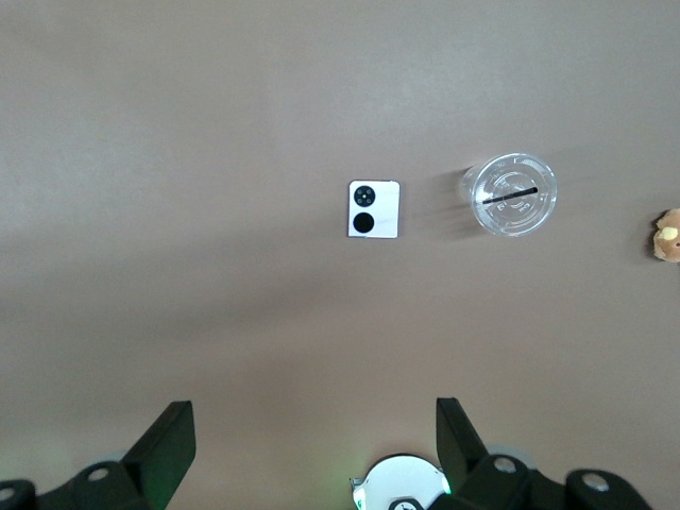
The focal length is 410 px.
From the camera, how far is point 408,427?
2.366 feet

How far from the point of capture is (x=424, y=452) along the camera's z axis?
73.2 centimetres

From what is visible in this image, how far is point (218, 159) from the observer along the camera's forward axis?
61.9 cm

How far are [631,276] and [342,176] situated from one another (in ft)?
1.556

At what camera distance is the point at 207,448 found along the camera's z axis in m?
0.754

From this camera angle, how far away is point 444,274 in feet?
2.124

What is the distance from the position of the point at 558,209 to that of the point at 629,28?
0.253 metres

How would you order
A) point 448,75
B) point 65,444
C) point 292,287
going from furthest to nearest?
1. point 65,444
2. point 292,287
3. point 448,75

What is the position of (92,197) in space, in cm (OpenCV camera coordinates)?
(-39.3, -9.4, 64.2)

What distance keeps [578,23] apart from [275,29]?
1.350ft

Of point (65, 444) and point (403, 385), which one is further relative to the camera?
point (65, 444)

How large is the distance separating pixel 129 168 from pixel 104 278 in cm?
19.1

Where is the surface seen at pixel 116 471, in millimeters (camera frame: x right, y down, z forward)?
(-59, 56, 106)

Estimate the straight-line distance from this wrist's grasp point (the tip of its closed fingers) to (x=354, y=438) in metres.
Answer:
0.628

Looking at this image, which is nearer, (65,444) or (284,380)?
(284,380)

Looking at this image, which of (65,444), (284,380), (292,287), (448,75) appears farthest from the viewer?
(65,444)

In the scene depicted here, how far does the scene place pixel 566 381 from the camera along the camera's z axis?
2.243ft

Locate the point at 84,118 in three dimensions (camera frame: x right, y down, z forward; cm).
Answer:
(-38.8, -20.8, 61.3)

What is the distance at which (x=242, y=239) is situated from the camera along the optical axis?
25.53 inches

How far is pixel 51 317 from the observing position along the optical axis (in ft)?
2.295

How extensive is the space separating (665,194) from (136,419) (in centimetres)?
94.8

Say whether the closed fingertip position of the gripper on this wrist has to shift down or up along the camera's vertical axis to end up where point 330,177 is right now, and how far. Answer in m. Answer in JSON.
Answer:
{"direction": "up", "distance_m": 0.178}

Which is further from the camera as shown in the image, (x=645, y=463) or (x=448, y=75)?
(x=645, y=463)

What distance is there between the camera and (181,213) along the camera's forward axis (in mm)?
642

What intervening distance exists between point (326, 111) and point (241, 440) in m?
0.589

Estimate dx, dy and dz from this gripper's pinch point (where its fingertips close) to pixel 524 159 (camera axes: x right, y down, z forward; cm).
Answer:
(21.8, -17.0, 30.3)

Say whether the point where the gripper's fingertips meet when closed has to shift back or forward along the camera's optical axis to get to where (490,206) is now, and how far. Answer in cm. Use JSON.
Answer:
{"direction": "forward", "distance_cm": 31.8}
